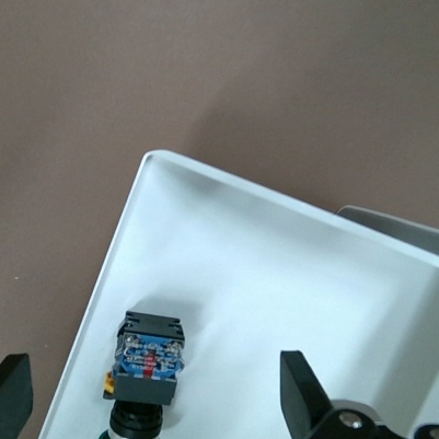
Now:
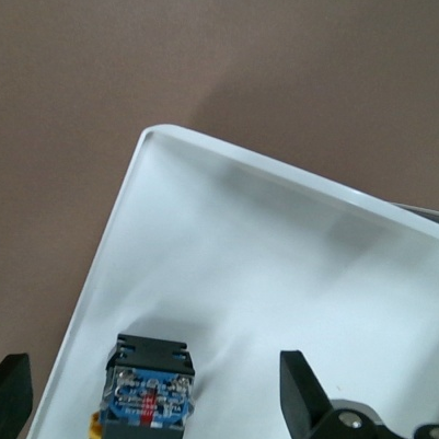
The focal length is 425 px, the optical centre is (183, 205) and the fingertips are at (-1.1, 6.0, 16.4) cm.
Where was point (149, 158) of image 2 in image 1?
[150, 175]
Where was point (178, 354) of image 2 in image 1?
[173, 326]
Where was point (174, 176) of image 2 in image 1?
[172, 190]
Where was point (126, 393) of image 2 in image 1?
[132, 353]
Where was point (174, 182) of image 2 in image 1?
[172, 194]
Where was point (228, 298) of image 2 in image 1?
[215, 283]
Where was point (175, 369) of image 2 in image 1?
[170, 335]
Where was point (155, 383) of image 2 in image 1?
[154, 346]
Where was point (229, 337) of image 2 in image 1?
[214, 313]
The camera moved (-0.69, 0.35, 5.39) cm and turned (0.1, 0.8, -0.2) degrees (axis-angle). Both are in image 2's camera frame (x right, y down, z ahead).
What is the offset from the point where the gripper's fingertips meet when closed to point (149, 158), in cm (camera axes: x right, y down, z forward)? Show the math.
In image 1: (150, 175)
Lens distortion: small
Corrected for the turn = (150, 175) rotated by (-0.1, -0.8, 0.2) degrees = (144, 176)
Parallax in y = 176 − 158 = 18 px
Pixels from centre = 176 − 205 = -29 px
Depth = (focal length × move down − pixels from centre × move ahead) / parallax = (425 × 0.35 − (-29) × 5.39) / 18 = (148.75 − (-156.31)) / 18 = 305.06 / 18 = 16.9 cm
Right of the camera = (x − centre x) × depth / focal length = (149 − 183) × 16.9 / 425 = -1.4 cm
Down from the camera = (y − centre y) × depth / focal length = (158 − 205) × 16.9 / 425 = -1.9 cm
From the fingertips = (right, down, depth) − fingertips = (-1.4, -1.9, 16.9) − (-1.1, 6.0, 16.4) = (-0.3, -7.9, 0.5) cm
Between the fingers? no
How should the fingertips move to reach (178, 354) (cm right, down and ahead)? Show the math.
In image 1: (173, 326)
Lens distortion: small
Corrected for the turn = (173, 326) rotated by (-0.1, -0.8, 0.2) degrees = (167, 327)
Parallax in y = 327 − 354 = -27 px
Pixels from centre = 327 − 205 = 122 px
Depth = (focal length × move down − pixels from centre × move ahead) / parallax = (425 × 0.35 − 122 × 5.39) / (-27) = (148.75 − 657.58) / (-27) = -508.83 / (-27) = 18.8 cm
Right of the camera = (x − centre x) × depth / focal length = (178 − 183) × 18.8 / 425 = -0.2 cm
Down from the camera = (y − centre y) × depth / focal length = (354 − 205) × 18.8 / 425 = 6.6 cm
From the fingertips = (right, down, depth) − fingertips = (-0.2, 6.6, 18.8) − (-1.1, 6.0, 16.4) = (0.9, 0.6, 2.4) cm
Between the fingers? no
